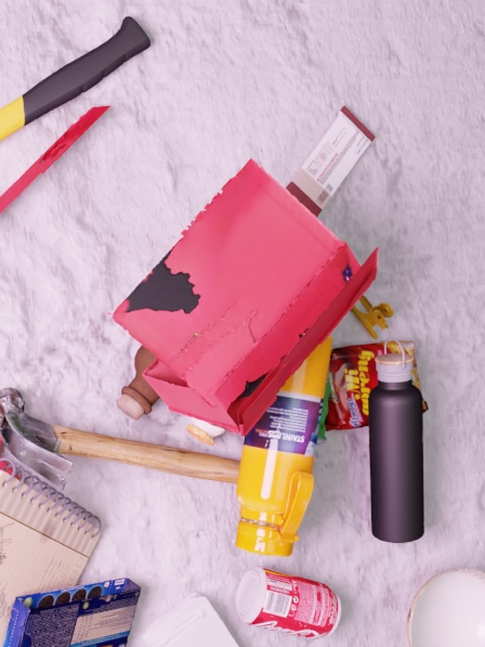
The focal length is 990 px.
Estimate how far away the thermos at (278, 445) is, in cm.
102.3
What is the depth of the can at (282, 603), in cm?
109.4
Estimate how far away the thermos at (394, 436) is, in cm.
112.8
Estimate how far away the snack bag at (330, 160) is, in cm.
116.6
